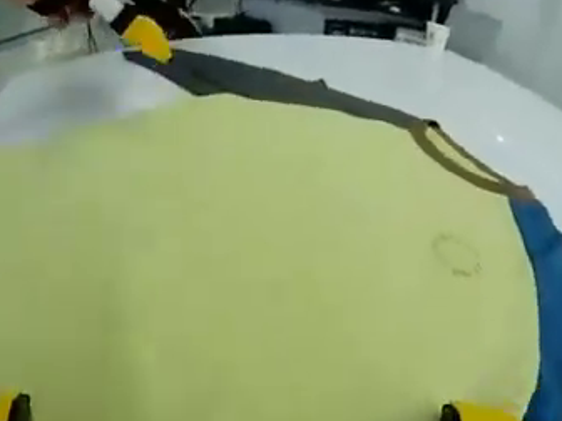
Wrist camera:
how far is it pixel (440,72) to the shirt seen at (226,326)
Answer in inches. Roughly 27.2 in.
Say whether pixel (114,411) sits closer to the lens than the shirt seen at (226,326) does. yes
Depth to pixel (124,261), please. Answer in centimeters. That's 16.8 cm.
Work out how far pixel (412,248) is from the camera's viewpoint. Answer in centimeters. 19.5 cm or so.
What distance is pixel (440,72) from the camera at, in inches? Estimated at 25.0 in.
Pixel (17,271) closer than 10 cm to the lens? no
